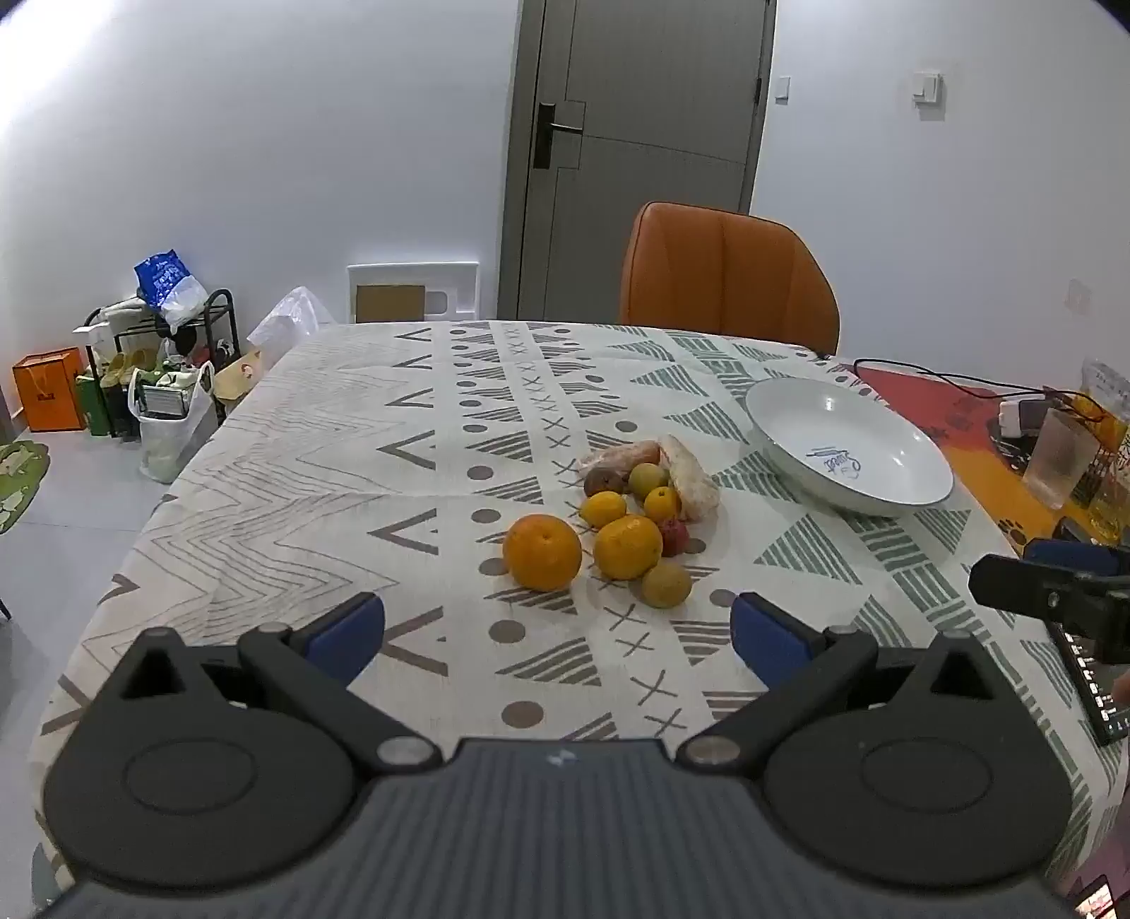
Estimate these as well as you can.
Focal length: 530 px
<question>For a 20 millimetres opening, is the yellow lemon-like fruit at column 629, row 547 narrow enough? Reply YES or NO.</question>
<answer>NO</answer>
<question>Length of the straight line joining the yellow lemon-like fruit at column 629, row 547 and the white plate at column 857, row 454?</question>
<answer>around 290 millimetres</answer>
